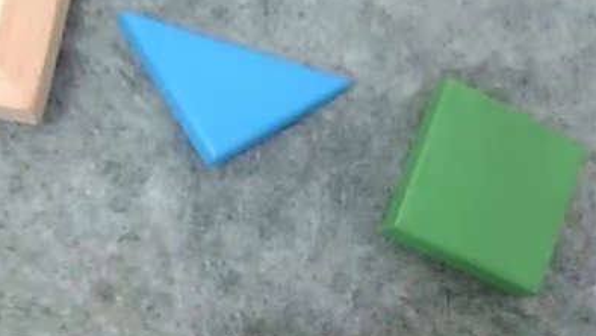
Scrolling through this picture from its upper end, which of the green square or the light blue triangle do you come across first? The light blue triangle
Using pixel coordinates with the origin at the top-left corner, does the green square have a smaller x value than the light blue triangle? No
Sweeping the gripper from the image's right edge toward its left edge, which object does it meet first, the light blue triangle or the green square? The green square
